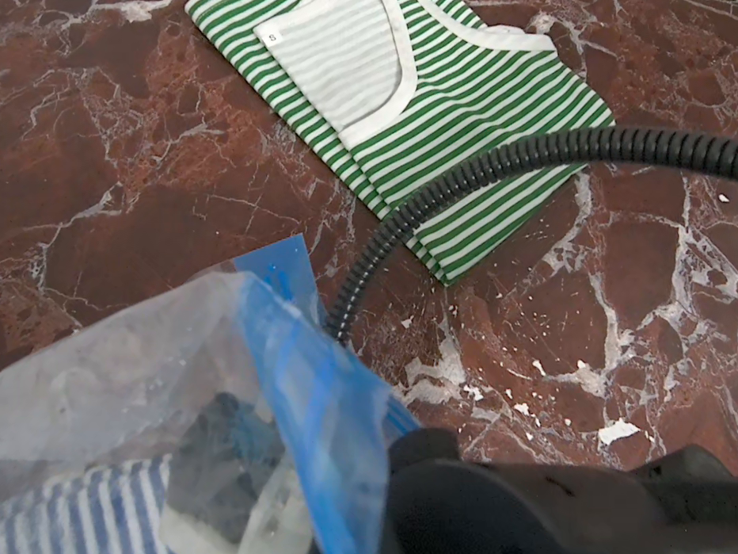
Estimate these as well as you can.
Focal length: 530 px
What depth does the camera see the spot at x=417, y=14 at?
Options: 427 mm | 841 mm
=> 427 mm
What depth does the camera see the spot at x=470, y=489 at?
Options: 51 mm | 92 mm | 302 mm | 167 mm
=> 92 mm
What depth does the camera see the spot at x=608, y=266 at?
Options: 389 mm | 132 mm | 227 mm
=> 389 mm
What depth does the camera see the spot at x=443, y=75 at?
Options: 214 mm | 1542 mm | 414 mm | 799 mm
=> 414 mm
What depth does the camera see the spot at x=510, y=348 at?
Options: 231 mm | 879 mm | 563 mm | 361 mm
=> 361 mm
What depth does the camera see the spot at x=103, y=286 at?
Options: 1100 mm | 336 mm | 608 mm | 1988 mm
=> 336 mm
Say how far the spot at x=510, y=348 is from the spot at x=443, y=75.
Options: 50 mm | 25 mm | 203 mm | 101 mm
=> 203 mm
Find the distance between the spot at x=3, y=138 and the camera.
Options: 357 mm | 759 mm | 1612 mm | 168 mm
=> 357 mm
